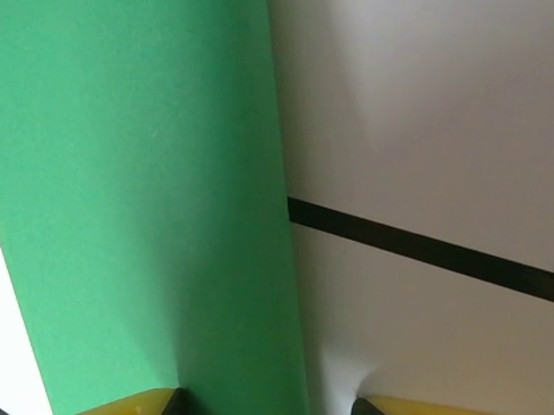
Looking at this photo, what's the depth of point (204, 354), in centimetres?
8.1 centimetres
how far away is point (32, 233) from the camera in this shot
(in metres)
0.106 metres
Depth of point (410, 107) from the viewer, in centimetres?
6.5 centimetres
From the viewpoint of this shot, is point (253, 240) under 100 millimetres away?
Yes
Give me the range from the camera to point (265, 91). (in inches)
2.7 inches
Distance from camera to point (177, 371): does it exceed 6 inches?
No
